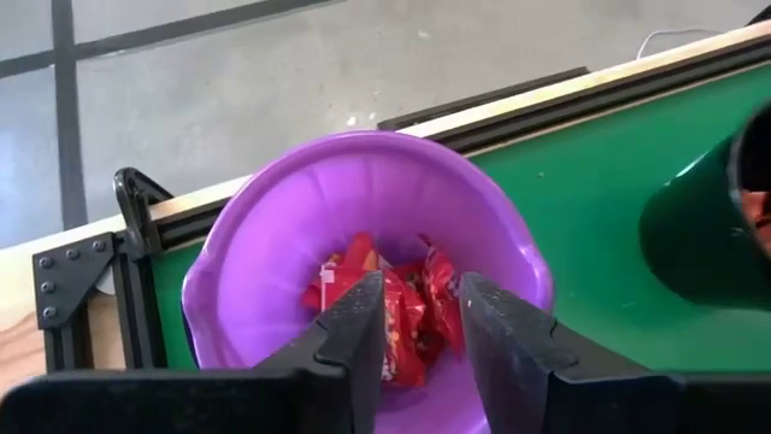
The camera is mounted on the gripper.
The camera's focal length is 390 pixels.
1. Work out how far left or right the green cup @ [707, 259] is from the claw.
A: right 20.1 cm
B: left 20.1 cm
A
2. By how much, and which way, is the purple cup @ [378, 182] off to the side of the gripper?
left 1.7 cm
